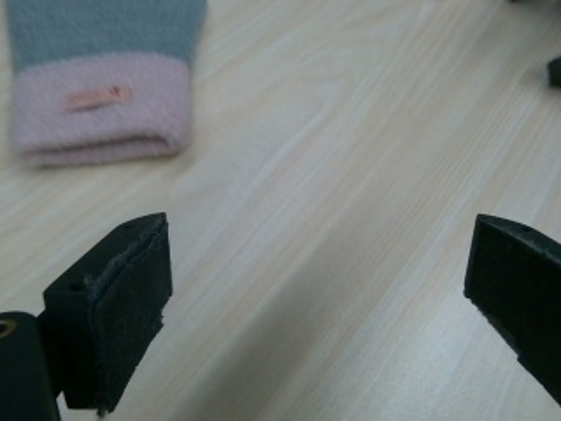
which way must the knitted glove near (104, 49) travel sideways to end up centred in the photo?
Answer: right
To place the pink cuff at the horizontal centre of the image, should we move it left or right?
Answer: right
